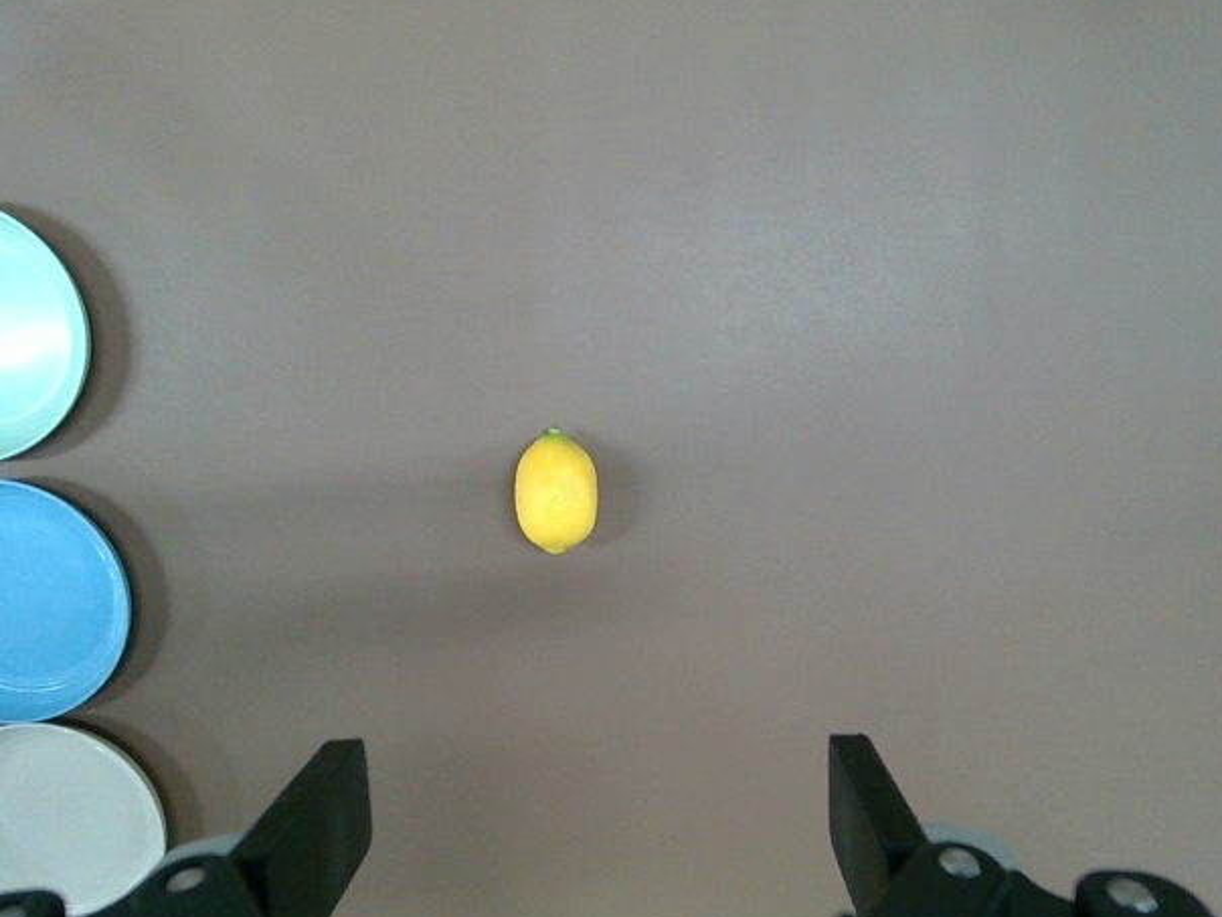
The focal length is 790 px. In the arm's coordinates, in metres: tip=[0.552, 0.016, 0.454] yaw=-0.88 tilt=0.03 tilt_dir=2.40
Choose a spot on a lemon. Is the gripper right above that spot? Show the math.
Lemon: pixel (555, 470)
Spot straight below the gripper: (651, 469)
Gap right in the picture ≈ -0.067 m
Gap up in the picture ≈ 0.007 m
Picture right, in the arm's axes = (cos(yaw), sin(yaw)) = (cos(-0.88), sin(-0.88)) = (0.637, -0.771)
Picture up, in the arm's axes = (-sin(yaw), cos(yaw)) = (0.771, 0.637)
Move = gap right × picture right + gap up × picture up = -0.067 × (0.637, -0.771) + 0.007 × (0.771, 0.637) = (-0.037, 0.056) m
Target = tip + move = (0.552, 0.016) + (-0.037, 0.056) = (0.515, 0.072) m
Length of the move = √((-0.037)² + 0.056²) = 0.067 m
Lined up (within 0.02 m)? 0.067 ≥ 0.02, so no
